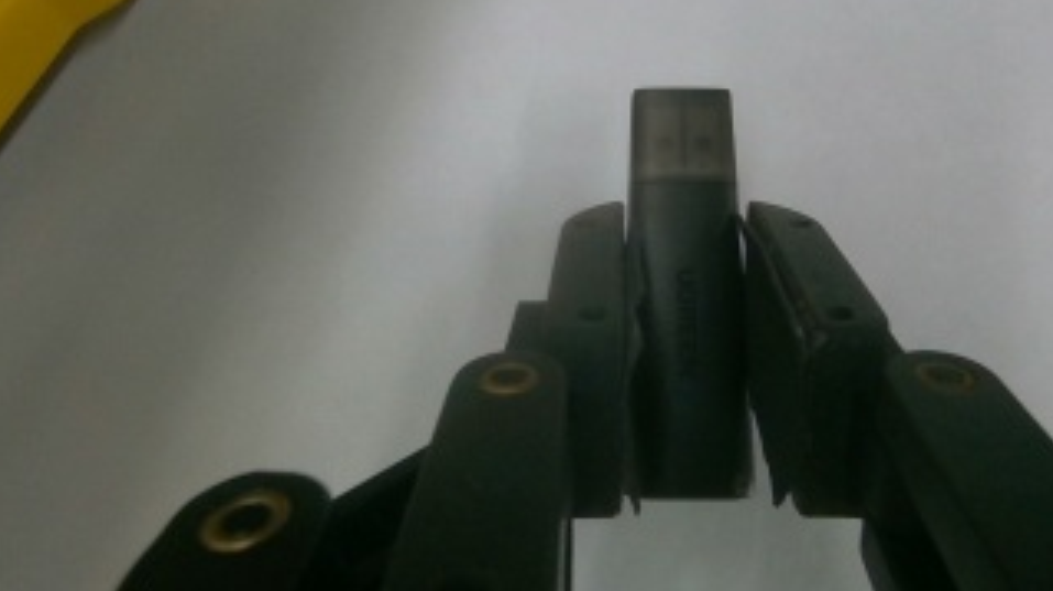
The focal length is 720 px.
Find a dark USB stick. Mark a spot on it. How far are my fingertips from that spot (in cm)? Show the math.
Where the fingertips would meet: at (678, 269), depth ≈ 11.4 cm
Dark USB stick: at (681, 232), depth ≈ 9.3 cm
Forward = object depth - fingertip depth = 9.3 - 11.4 = -2.1 cm
Right of the fingertips ≈ -0.1 cm
Down from the fingertips ≈ -0.6 cm
Total distance = √(forward² + right² + down²) = √((-2.1)² + (-0.1)² + (-0.6)²) = 2.2 cm
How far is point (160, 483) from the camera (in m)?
0.127
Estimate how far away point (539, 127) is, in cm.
15.7
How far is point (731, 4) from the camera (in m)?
0.173
